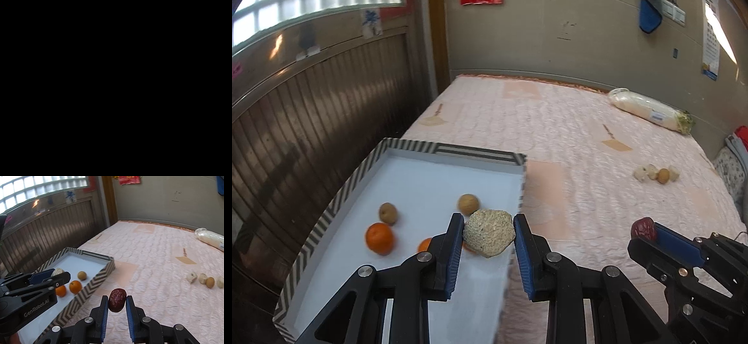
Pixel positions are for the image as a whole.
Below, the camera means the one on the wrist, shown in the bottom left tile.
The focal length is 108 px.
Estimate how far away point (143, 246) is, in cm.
37.8
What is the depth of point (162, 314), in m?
0.180
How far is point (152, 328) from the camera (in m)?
0.066
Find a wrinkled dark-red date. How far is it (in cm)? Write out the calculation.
Location: (117, 302)
Edges: (113, 312), (120, 288)
Span in the image = √((120 - 113)² + (312 - 288)²) = 25 px
Real span ≈ 2.7 cm
Distance = focal length · real span / span in the image = 108 · 2.7 / 25 = 11.7 cm
